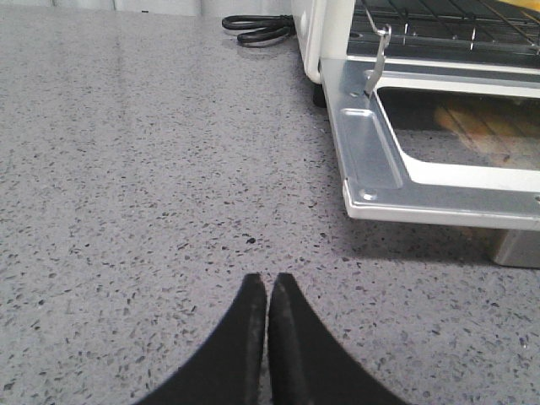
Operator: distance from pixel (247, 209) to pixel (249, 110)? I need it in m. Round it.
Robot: 0.12
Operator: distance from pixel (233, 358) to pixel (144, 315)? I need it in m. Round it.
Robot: 0.10
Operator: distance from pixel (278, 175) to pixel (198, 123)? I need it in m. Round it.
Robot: 0.08
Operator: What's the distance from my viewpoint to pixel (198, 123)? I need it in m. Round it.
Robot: 0.29
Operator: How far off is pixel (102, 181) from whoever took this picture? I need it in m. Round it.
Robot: 0.23
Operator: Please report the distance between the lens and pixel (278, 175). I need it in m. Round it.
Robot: 0.24
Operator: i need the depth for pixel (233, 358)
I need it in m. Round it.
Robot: 0.07
